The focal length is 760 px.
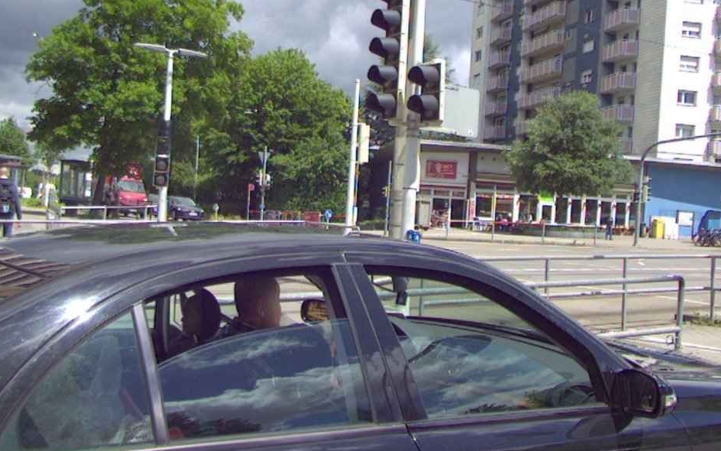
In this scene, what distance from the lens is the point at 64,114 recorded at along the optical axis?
1137 inches

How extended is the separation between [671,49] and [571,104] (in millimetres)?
21914

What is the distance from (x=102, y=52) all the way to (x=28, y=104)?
463 cm

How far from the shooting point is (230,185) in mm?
71286

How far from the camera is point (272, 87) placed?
205 ft

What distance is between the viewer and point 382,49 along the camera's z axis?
25.0 feet

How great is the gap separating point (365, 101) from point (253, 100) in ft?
191

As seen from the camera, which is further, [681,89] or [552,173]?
[681,89]

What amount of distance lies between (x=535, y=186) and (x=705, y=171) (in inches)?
560

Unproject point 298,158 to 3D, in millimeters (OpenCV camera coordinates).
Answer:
(-5011, -5089, 59658)

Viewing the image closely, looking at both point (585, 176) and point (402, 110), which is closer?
point (402, 110)

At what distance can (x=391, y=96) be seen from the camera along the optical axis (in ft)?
24.8

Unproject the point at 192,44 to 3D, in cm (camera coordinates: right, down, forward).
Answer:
(-734, -758, 3244)

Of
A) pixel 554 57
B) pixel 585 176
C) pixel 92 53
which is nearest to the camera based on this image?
pixel 92 53

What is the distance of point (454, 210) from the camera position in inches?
2526

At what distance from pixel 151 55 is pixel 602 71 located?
54.1 metres

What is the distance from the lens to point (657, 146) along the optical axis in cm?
6692

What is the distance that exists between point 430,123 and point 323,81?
2295 inches

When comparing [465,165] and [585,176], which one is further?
[465,165]

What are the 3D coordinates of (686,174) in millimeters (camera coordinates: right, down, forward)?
(25639, -3967, 63833)

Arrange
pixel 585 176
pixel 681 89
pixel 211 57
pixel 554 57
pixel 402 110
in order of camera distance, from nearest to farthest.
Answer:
pixel 402 110 < pixel 211 57 < pixel 585 176 < pixel 681 89 < pixel 554 57

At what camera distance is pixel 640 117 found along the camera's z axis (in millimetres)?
68387

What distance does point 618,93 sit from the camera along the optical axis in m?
71.6
